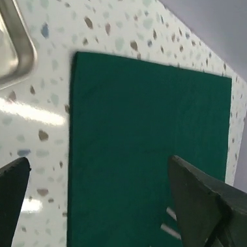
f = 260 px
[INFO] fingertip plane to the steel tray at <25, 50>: 20.9 cm.
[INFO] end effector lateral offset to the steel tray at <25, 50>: Left: 10.6 cm.
